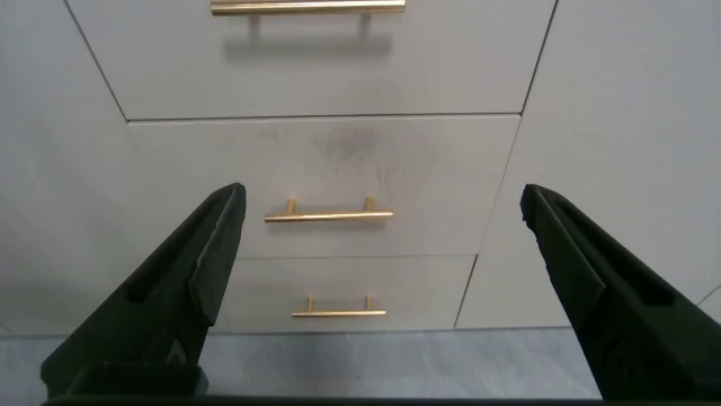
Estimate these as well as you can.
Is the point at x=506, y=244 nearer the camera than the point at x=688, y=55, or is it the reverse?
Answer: The point at x=688, y=55.
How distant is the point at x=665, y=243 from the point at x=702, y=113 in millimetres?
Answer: 250 mm.
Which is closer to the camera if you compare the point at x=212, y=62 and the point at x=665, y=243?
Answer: The point at x=212, y=62.
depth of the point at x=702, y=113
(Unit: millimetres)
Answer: 387 mm.
